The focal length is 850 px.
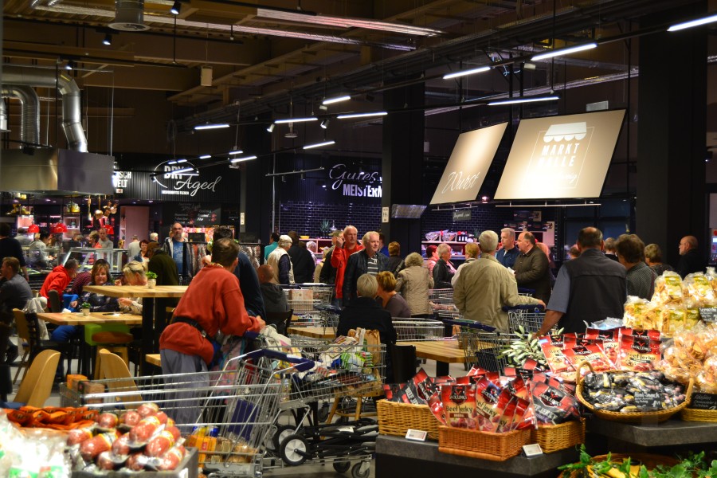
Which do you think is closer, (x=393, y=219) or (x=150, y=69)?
(x=393, y=219)

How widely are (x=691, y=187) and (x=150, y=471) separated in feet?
30.2

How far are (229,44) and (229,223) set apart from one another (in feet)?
32.6

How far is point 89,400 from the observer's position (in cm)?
337

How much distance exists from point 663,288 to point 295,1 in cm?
988

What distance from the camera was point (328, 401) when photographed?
263 inches

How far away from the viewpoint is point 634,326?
438cm

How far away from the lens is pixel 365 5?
13.7 m

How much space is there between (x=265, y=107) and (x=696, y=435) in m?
17.6

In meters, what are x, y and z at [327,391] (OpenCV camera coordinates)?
(-0.22, 1.04, 5.84)

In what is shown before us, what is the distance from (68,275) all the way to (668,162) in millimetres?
8185

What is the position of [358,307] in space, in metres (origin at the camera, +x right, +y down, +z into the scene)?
(0.00, 0.54, 6.82)

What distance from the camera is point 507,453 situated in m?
3.40

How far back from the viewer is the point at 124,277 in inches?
395

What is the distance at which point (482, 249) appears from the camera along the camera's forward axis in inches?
309

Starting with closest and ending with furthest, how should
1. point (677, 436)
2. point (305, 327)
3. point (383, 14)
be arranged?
point (677, 436), point (305, 327), point (383, 14)

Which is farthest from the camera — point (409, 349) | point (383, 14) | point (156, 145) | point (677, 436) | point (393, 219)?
point (156, 145)

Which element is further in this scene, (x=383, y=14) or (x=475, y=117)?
(x=475, y=117)

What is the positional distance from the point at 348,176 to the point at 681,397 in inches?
877

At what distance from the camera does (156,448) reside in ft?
8.54

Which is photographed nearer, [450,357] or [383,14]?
[450,357]

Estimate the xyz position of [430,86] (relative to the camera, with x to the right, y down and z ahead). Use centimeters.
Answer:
(168, -355, 1986)

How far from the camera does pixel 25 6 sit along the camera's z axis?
44.0 ft
